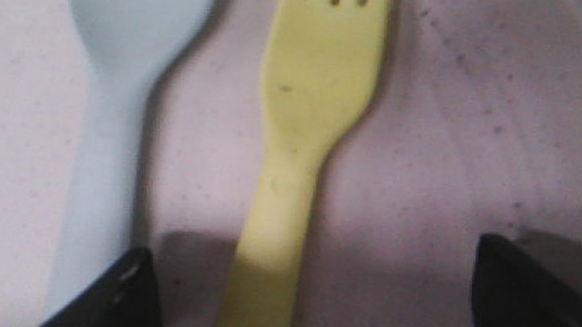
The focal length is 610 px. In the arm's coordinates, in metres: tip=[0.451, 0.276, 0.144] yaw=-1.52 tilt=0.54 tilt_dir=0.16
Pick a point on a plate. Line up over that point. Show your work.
Plate: at (501, 128)
Where the gripper would land: (329, 283)
Error right in the image ≈ 0.038 m
Error up in the image ≈ 0.031 m
Image right, in the arm's axes = (cos(yaw), sin(yaw)) = (cos(-1.52), sin(-1.52)) = (0.051, -0.999)
Image up, in the arm's axes = (-sin(yaw), cos(yaw)) = (0.999, 0.051)
Move = error right * image right + error up * image up = 0.038 * (0.051, -0.999) + 0.031 * (0.999, 0.051) = (0.033, -0.036) m
Target = tip + move = (0.451, 0.276) + (0.033, -0.036) = (0.484, 0.240) m
Distance to move = sqrt(0.033^2 + (-0.036)^2) = 0.049 m
Lined up before the move (within 0.02 m)? 0.049 >= 0.02, so no
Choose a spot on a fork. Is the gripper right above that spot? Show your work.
Fork: at (322, 59)
Where the gripper would land: (329, 283)
Error right in the image ≈ 0.000 m
Error up in the image ≈ 0.047 m
Image right, in the arm's axes = (cos(yaw), sin(yaw)) = (cos(-1.52), sin(-1.52)) = (0.051, -0.999)
Image up, in the arm's axes = (-sin(yaw), cos(yaw)) = (0.999, 0.051)
Move = error right * image right + error up * image up = 0.000 * (0.051, -0.999) + 0.047 * (0.999, 0.051) = (0.047, 0.002) m
Target = tip + move = (0.451, 0.276) + (0.047, 0.002) = (0.498, 0.278) m
Distance to move = sqrt(0.047^2 + 0.002^2) = 0.047 m
Lined up (within 0.02 m)? 0.047 >= 0.02, so no
